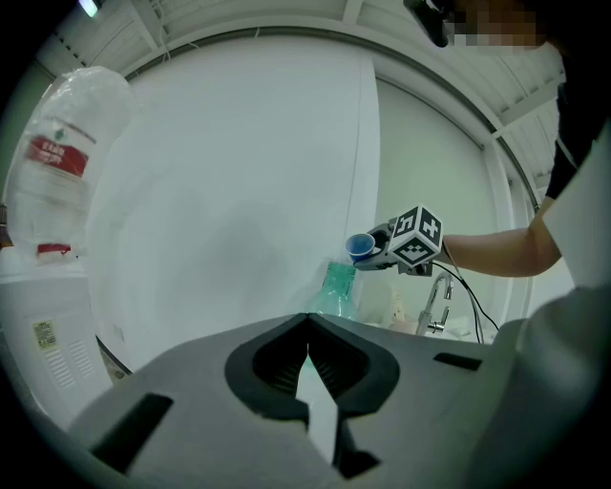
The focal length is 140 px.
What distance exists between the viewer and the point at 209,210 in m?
0.411

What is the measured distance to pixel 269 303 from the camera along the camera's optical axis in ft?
1.348

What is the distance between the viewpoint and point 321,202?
0.435 metres

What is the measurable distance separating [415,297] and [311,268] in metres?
0.593

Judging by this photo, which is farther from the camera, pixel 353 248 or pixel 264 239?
pixel 264 239

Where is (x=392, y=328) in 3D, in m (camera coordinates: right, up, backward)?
(0.256, -0.250, -0.351)

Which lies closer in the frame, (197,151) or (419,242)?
(419,242)

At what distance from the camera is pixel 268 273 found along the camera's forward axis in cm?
41.5

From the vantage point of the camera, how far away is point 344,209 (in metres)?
0.439

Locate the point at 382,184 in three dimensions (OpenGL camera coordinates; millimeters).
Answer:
(360, 278, -607)

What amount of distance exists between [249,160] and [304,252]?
35.5 cm

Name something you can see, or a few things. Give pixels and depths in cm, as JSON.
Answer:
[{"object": "cup", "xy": [360, 247], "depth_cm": 35.0}]

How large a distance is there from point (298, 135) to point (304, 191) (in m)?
0.226

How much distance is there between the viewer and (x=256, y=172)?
0.427m

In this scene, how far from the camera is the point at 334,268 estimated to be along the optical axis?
0.983 ft

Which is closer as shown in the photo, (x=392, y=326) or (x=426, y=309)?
(x=392, y=326)

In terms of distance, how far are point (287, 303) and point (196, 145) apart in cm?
67.7

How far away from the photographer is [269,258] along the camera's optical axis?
41.7 cm
